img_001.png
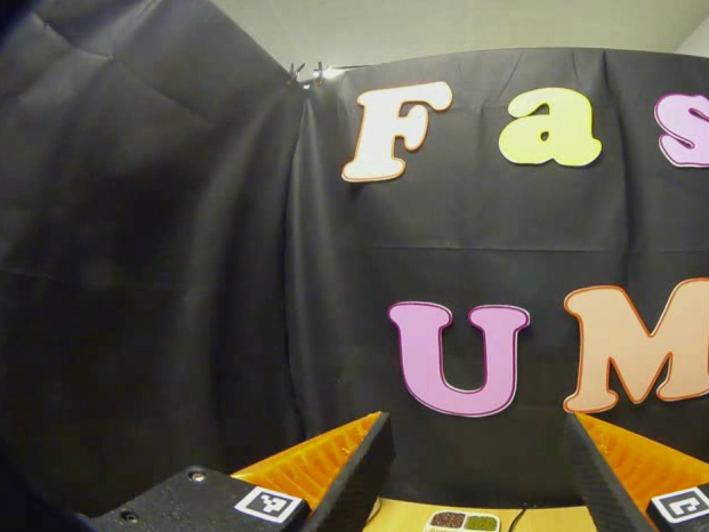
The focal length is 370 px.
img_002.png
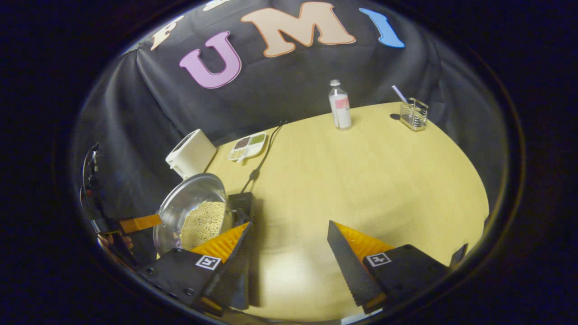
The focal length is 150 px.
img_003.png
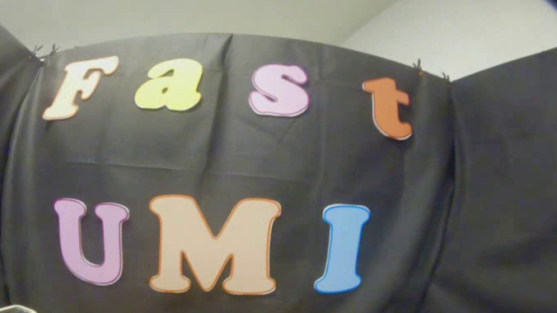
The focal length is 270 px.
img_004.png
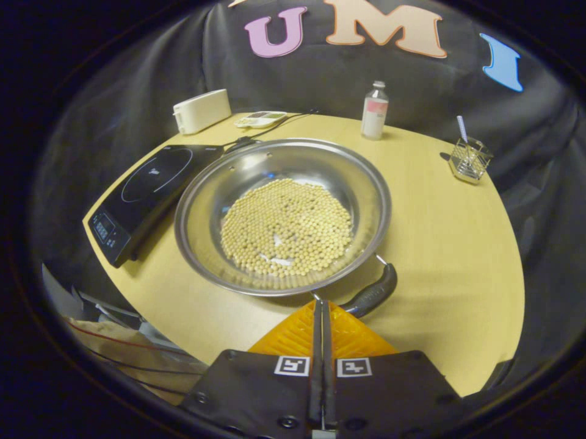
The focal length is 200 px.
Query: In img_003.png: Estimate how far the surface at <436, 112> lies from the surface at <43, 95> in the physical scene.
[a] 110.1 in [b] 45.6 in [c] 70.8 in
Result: c
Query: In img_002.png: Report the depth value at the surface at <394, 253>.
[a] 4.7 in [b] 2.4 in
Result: b
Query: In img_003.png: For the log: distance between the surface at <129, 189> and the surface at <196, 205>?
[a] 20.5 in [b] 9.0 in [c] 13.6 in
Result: b
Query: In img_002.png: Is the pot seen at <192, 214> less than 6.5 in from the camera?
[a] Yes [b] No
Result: b
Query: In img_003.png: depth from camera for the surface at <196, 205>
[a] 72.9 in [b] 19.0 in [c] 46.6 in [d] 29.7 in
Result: d
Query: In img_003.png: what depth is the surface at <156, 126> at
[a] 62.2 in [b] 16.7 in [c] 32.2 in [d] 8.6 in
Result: c
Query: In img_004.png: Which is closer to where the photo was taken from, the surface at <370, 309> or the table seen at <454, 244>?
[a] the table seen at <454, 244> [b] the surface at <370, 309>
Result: b
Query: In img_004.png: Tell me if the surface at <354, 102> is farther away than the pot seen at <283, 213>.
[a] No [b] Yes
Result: b
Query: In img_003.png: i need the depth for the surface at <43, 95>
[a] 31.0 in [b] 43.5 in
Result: a
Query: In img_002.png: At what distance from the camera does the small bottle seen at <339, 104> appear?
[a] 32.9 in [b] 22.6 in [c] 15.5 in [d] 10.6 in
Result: c
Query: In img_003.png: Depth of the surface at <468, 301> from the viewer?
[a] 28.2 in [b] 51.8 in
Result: a
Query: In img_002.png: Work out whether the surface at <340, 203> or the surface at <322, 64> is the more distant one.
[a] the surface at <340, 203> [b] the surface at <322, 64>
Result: b
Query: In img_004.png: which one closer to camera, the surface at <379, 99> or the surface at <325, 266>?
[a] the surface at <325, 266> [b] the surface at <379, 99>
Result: a
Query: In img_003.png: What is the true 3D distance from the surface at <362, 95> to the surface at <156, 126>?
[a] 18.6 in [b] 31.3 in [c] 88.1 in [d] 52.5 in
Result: b
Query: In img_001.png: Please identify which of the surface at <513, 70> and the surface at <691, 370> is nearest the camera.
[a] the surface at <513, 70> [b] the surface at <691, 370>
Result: b
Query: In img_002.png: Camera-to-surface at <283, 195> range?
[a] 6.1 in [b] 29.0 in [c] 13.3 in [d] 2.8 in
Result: c
